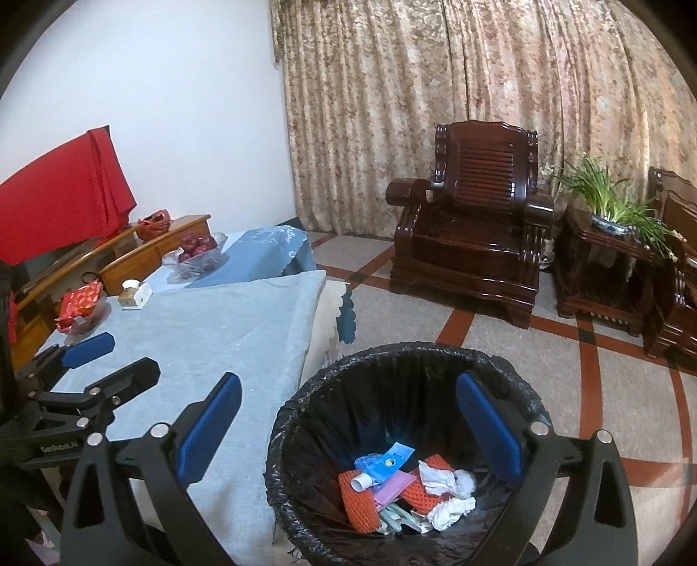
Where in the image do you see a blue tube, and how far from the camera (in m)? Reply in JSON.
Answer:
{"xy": [384, 467], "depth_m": 0.406}

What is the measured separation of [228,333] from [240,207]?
200.7cm

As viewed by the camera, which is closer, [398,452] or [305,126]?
[398,452]

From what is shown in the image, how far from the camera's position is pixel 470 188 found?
5.011 ft

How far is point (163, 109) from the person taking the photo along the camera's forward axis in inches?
49.26

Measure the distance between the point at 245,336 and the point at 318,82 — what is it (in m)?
2.51

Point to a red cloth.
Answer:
(65, 192)

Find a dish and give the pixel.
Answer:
[81,305]

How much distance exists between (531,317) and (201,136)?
2.61m

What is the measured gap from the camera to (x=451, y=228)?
1.38m

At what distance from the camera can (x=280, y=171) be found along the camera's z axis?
8.043ft

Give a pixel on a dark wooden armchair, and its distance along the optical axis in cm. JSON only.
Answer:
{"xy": [475, 235], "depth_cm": 126.5}

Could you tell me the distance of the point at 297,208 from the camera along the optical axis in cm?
275.9

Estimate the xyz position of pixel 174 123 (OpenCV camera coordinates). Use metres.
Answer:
(-1.326, -1.316, 1.383)

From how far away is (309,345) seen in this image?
0.47 meters

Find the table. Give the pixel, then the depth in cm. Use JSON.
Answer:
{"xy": [227, 340], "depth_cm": 50.3}

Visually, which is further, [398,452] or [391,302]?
[391,302]

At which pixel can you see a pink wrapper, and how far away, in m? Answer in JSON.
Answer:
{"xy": [394, 486], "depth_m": 0.361}

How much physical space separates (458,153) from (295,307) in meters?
1.62

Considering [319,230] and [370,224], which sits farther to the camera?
[319,230]

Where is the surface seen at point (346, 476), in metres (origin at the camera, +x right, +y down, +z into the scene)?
(-0.004, 0.313, 0.391)

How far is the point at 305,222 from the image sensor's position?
9.160 feet

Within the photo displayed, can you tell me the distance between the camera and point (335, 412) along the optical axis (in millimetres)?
378
